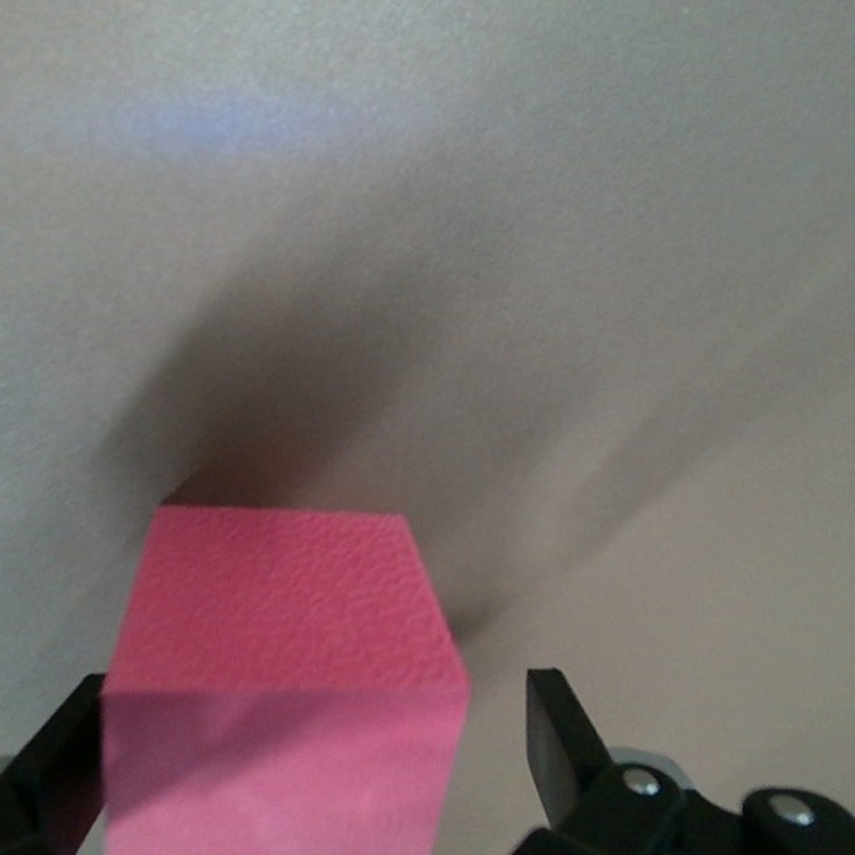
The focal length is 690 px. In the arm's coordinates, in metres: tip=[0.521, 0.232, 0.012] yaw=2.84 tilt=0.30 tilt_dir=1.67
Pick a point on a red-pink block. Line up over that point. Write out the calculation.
Red-pink block: at (287, 684)
Going straight down, the gripper lands at: (323, 638)
Error right in the image ≈ -0.008 m
Error up in the image ≈ 0.039 m (measured parallel to the ground, though from here the point appears below the landing spot)
Image right, in the arm's axes = (cos(yaw), sin(yaw)) = (cos(2.84), sin(2.84)) = (-0.955, 0.297)
Image up, in the arm's axes = (-sin(yaw), cos(yaw)) = (-0.297, -0.955)
Move = error right * image right + error up * image up = -0.008 * (-0.955, 0.297) + 0.039 * (-0.297, -0.955) = (-0.004, -0.040) m
Target = tip + move = (0.521, 0.232) + (-0.004, -0.040) = (0.517, 0.192) m
Distance to move = sqrt((-0.004)^2 + (-0.040)^2) = 0.040 m
Lined up before the move (within 0.02 m)? 0.040 >= 0.02, so no
